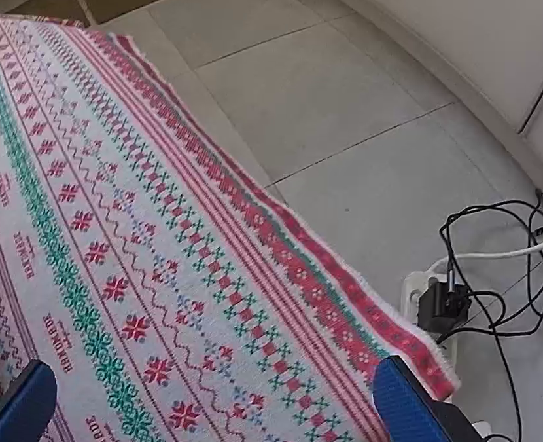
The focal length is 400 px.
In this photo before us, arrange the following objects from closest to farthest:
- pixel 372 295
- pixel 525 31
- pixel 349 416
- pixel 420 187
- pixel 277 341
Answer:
pixel 349 416 → pixel 277 341 → pixel 372 295 → pixel 525 31 → pixel 420 187

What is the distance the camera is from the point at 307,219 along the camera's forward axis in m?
0.539

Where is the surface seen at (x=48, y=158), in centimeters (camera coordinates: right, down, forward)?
(-17.1, -5.2, 27.8)

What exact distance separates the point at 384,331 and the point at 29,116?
331 millimetres

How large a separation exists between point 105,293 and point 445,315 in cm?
31.4

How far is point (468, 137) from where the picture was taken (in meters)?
0.601

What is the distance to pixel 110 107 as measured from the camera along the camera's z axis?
297 mm

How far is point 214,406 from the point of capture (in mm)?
190

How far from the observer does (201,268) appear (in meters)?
0.227

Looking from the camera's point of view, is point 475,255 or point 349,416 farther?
point 475,255

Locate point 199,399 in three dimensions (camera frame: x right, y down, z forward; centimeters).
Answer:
(-3.6, 9.2, 19.2)

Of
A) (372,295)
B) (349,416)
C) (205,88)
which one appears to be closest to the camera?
(349,416)

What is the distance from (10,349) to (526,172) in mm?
698

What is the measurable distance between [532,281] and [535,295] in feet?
0.073

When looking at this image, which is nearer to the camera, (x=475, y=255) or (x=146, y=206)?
(x=146, y=206)

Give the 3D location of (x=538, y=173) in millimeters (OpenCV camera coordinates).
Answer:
(421, -82, 530)

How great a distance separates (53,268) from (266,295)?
0.140 meters

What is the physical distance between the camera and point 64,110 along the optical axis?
0.991ft

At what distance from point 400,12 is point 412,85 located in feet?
0.429

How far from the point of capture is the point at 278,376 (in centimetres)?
19.6

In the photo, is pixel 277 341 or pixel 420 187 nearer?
pixel 277 341

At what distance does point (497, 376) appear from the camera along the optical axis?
0.420 m

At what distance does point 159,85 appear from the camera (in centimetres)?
33.6
